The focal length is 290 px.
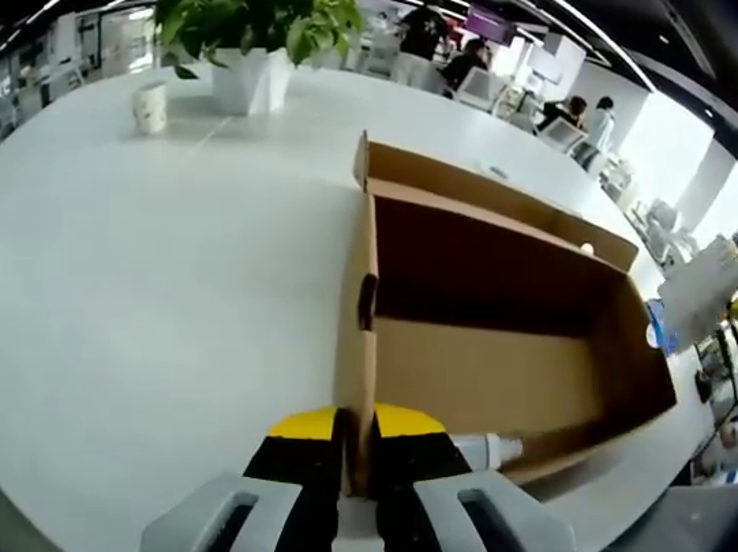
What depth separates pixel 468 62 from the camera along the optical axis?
204.4cm

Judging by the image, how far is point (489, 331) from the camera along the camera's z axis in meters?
0.23

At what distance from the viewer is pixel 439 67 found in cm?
221.3

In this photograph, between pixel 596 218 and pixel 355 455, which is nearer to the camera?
pixel 355 455

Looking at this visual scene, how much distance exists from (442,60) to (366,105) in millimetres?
2467

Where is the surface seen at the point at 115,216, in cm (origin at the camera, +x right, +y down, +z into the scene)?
(-28.6, -7.0, 22.7)

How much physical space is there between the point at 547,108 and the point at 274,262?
3420 mm

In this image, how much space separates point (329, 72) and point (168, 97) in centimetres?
50.7

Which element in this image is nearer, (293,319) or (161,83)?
(293,319)

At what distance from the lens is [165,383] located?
0.485 feet

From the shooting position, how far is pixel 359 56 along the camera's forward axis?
243.6 centimetres

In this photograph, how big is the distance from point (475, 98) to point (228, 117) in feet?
8.66

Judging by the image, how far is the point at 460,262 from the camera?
0.20m

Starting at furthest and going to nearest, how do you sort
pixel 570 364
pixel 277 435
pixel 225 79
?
pixel 225 79 > pixel 570 364 > pixel 277 435

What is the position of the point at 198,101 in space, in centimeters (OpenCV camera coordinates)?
(-35.5, -37.2, 44.7)

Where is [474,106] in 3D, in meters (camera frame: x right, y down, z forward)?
(1.032, -1.637, 2.319)

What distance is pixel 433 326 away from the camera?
21.6 cm

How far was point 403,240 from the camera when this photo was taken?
185mm

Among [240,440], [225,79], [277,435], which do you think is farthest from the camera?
[225,79]

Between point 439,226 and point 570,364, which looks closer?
point 439,226

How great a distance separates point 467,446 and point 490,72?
2927 mm

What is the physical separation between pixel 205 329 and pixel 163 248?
0.10 metres

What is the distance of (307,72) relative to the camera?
71.0cm
